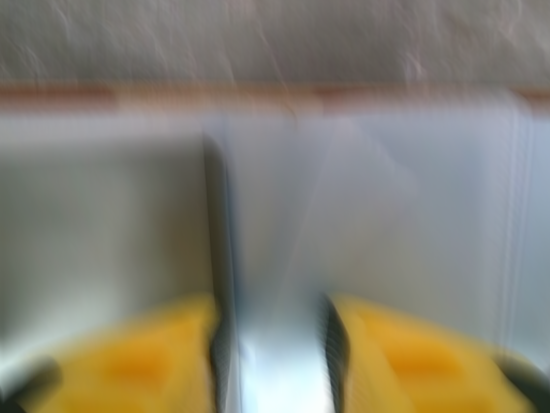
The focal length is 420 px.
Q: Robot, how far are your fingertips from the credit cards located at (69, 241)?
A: 4.8 centimetres
